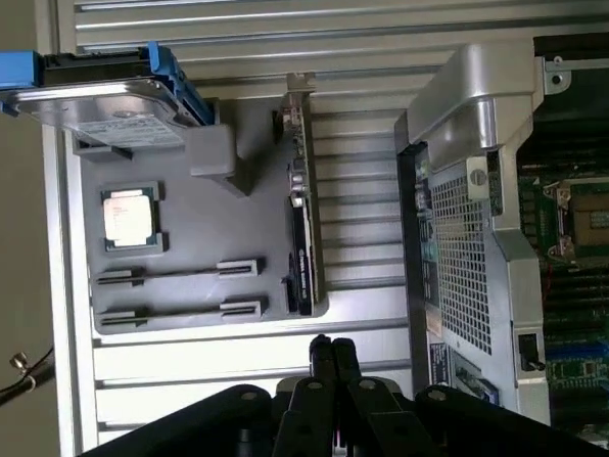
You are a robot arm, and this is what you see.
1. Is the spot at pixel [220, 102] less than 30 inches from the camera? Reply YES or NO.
YES.
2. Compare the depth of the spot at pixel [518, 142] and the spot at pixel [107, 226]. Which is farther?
The spot at pixel [107, 226].
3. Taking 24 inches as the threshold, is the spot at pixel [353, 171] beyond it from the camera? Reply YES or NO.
NO.
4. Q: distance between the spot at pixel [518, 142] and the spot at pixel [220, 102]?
About 9.9 inches.
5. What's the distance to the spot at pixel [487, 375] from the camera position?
About 9.6 inches.
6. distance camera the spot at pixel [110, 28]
About 15.1 inches.
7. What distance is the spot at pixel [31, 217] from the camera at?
About 49.0 inches.
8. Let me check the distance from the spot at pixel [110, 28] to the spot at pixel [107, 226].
About 7.6 inches.
